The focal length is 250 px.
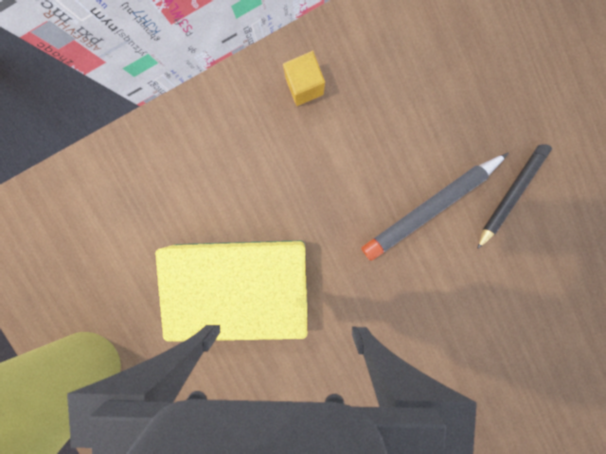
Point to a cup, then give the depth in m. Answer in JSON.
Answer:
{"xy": [46, 390], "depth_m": 0.164}

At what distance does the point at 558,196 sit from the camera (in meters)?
0.204

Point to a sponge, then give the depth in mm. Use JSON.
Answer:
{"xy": [234, 289], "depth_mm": 191}

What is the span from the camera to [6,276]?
0.223m

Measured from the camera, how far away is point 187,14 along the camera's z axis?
1.738 feet

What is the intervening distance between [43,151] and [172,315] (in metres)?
1.327

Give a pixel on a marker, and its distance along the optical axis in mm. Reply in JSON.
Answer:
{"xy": [431, 208], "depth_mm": 194}

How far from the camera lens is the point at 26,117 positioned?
1.011m

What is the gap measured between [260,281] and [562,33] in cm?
30.1

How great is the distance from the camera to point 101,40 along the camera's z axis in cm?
49.5

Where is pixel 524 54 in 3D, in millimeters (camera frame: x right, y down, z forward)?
(173, -135, 195)

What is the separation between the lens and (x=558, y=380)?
21.9 cm

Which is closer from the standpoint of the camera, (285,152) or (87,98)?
(285,152)

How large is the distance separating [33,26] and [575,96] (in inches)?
29.28

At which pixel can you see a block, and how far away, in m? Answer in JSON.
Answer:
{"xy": [304, 78], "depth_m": 0.178}

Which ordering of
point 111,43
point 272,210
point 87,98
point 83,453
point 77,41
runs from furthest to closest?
point 87,98
point 111,43
point 77,41
point 83,453
point 272,210

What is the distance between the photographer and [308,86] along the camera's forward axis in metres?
0.179

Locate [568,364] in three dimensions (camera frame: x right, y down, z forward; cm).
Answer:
(23.2, 12.0, 21.8)

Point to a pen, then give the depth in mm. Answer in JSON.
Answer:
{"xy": [514, 192], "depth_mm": 196}

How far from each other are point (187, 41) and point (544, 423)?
2.864 ft

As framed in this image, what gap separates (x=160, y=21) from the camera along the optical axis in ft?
1.692

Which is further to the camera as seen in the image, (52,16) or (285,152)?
(52,16)
